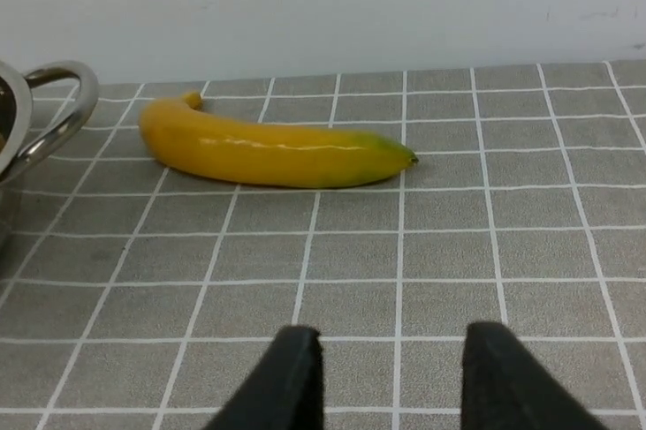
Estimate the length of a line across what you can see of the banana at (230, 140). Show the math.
Actual size ≈ 16.1 cm
Edge pixels: (139, 120), (388, 177)
Size in pixels = √((388 - 139)² + (177 - 120)²) = 255 px
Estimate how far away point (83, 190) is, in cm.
47.4
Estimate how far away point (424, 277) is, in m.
0.39
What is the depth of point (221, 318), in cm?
36.7
